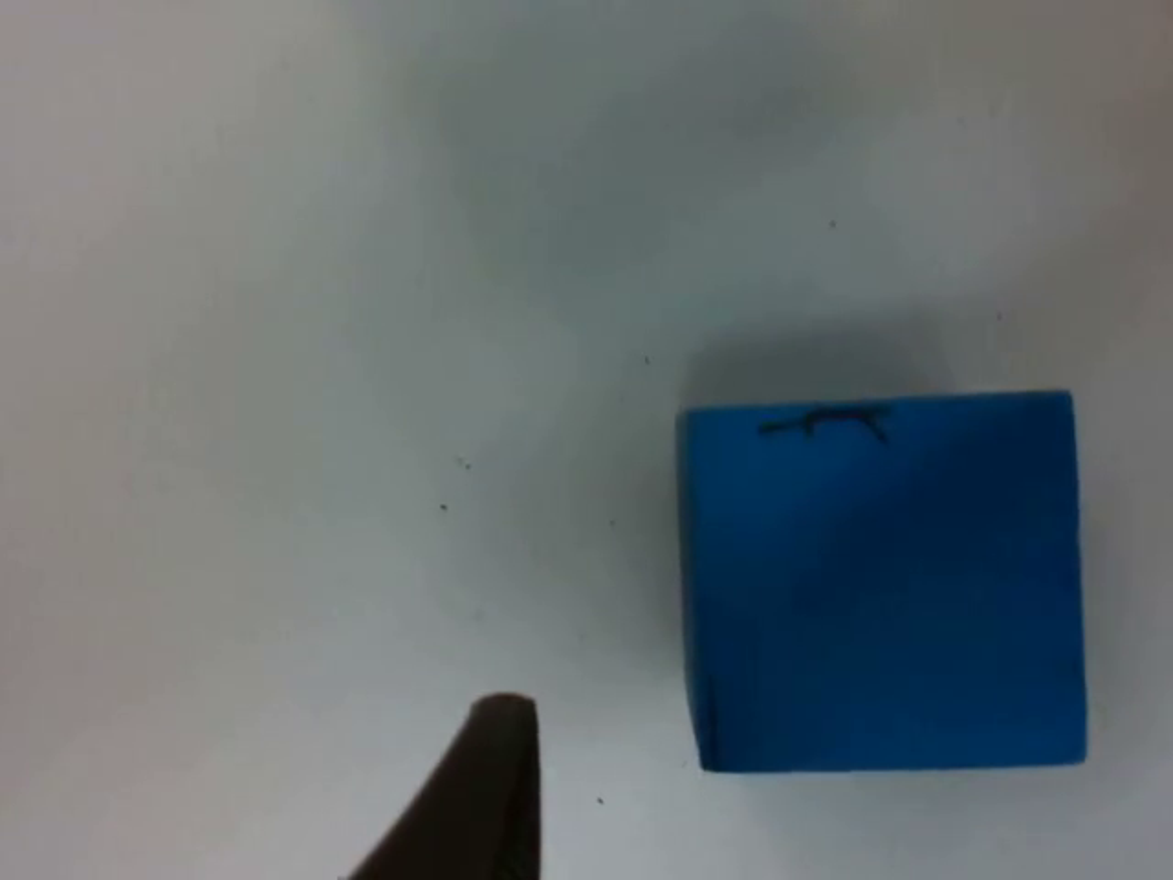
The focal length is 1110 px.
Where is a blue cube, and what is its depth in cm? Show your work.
Pixel: (882, 549)
Endpoints: (685, 593), (1080, 577)
Size in the image = sqrt((1080 - 685)^2 + (593 - 577)^2) = 395 px
Real size ≈ 4.9 cm
Depth = focal length * real size / size in the image = 1110 * 4.9 / 395 = 13.8 cm
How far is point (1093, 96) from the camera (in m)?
0.188
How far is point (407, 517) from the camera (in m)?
0.193
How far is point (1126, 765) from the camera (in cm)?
18.7
